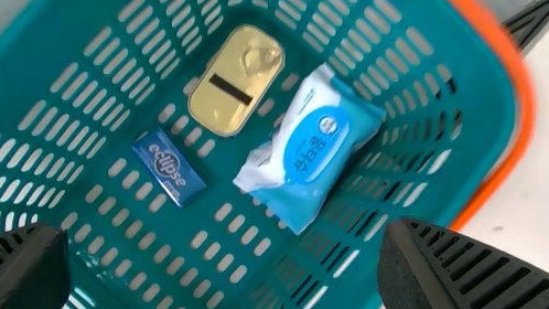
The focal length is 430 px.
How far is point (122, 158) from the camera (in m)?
0.442
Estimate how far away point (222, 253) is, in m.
0.445
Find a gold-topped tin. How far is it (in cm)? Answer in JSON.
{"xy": [237, 81], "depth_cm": 39.6}
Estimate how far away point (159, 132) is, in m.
0.421
